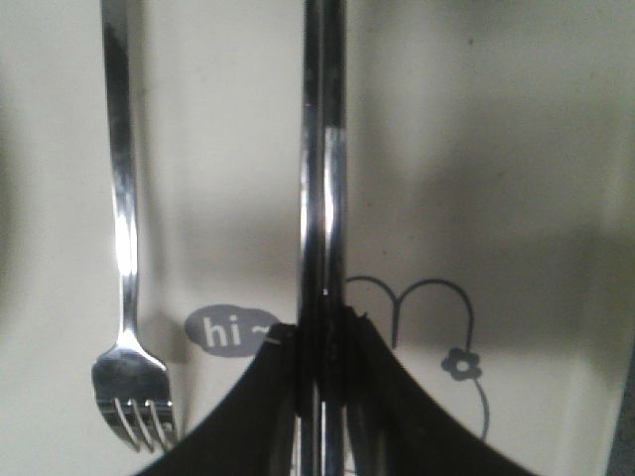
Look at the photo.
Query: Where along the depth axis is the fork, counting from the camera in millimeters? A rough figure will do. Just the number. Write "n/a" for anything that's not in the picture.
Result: 147
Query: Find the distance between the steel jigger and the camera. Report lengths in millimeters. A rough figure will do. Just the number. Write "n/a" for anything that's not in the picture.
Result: n/a
